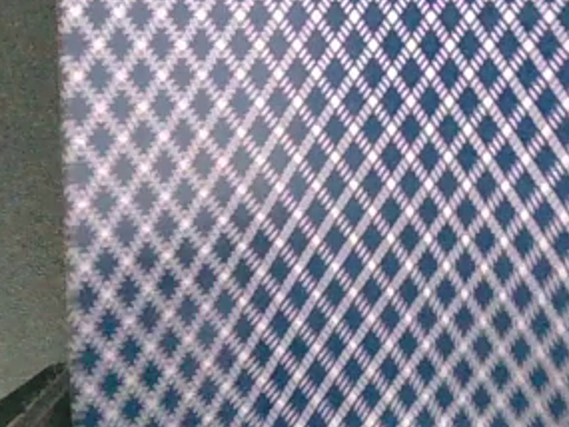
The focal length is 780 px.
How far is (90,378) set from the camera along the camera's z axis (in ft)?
0.294

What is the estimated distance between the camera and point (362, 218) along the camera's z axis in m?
0.090

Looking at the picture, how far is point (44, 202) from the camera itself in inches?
4.10

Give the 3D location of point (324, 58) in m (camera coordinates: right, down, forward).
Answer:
(0.005, -0.017, 0.087)

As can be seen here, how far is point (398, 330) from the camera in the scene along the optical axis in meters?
0.091

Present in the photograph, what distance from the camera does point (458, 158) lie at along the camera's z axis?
3.49 inches

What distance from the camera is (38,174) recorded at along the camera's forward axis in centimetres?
10.3

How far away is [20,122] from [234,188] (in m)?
0.033

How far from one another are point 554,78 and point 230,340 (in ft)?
0.156

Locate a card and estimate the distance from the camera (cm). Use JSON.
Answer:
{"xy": [342, 190], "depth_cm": 8.9}

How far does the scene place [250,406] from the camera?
0.301ft

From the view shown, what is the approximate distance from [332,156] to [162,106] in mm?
20

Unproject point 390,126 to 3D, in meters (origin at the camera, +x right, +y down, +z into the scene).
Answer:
(0.012, -0.010, 0.088)

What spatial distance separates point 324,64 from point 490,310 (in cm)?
3.4

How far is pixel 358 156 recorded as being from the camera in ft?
0.290
